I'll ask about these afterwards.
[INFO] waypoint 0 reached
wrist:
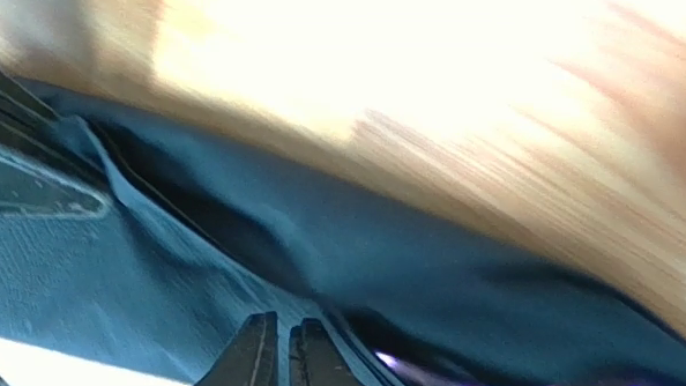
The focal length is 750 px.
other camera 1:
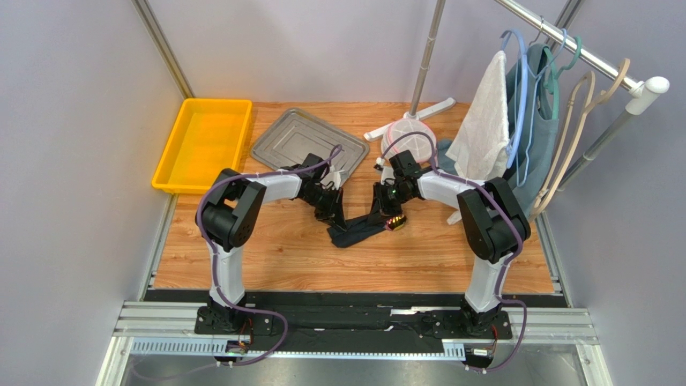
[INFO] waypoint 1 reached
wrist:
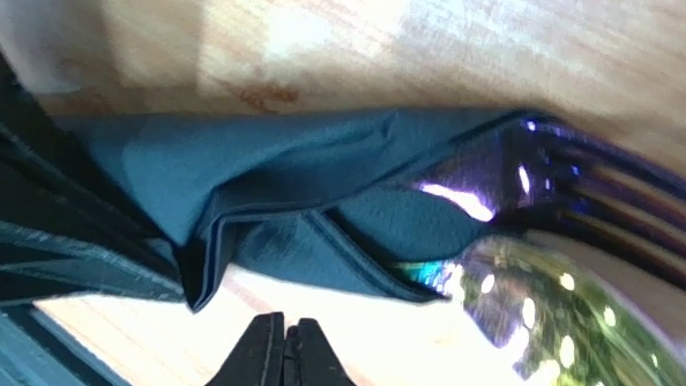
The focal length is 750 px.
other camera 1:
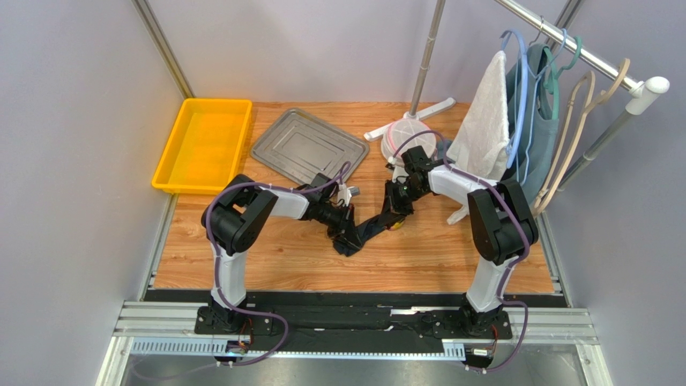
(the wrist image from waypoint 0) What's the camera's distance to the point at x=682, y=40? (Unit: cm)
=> 9.9 centimeters
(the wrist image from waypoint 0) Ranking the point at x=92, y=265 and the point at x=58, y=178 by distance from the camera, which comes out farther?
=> The point at x=92, y=265
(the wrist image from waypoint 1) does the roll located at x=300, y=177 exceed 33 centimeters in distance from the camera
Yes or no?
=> No
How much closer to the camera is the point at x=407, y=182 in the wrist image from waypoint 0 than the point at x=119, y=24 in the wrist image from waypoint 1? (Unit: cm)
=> 5.0 centimeters
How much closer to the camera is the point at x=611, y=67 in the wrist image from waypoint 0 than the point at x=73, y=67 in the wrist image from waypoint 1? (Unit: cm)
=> 10.4 centimeters
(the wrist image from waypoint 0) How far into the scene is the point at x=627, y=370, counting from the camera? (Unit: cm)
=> 12.0 centimeters
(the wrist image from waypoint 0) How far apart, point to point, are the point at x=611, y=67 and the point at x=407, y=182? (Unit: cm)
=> 4.2 centimeters
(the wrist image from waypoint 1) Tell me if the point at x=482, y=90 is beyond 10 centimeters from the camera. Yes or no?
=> Yes
